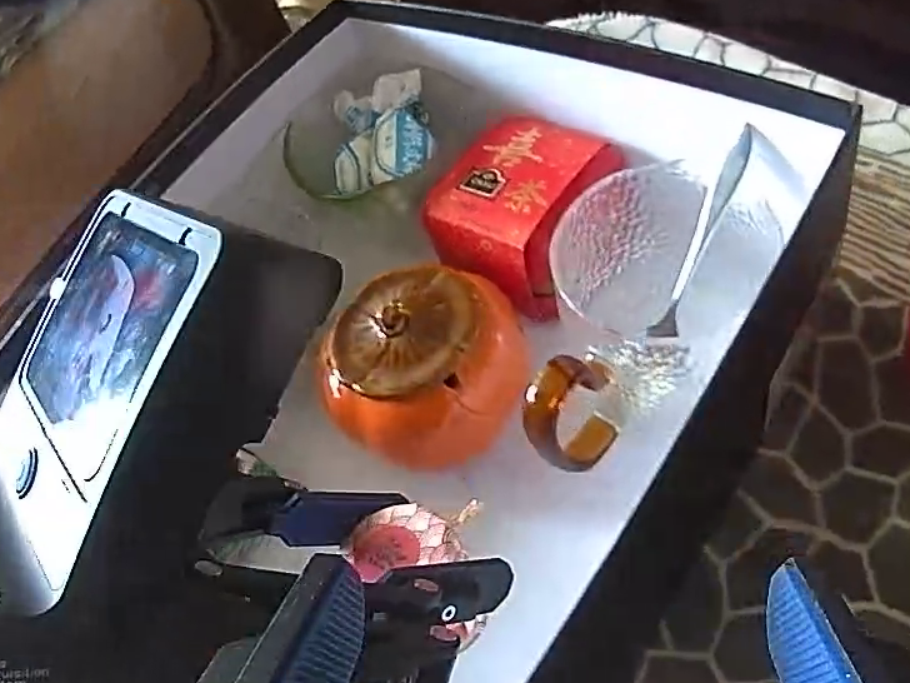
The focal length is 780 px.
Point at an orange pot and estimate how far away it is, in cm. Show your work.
Location: (424, 367)
Edge pixels: (364, 445), (489, 281)
Size in the image = sqrt((489 - 364)^2 + (445 - 281)^2) = 206 px
True size: about 8.3 cm
Distance = focal length * true size / size in the image = 780 * 8.3 / 206 = 31.4 cm
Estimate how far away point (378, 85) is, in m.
0.370
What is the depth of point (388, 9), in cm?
34.9
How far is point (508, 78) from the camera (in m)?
0.348
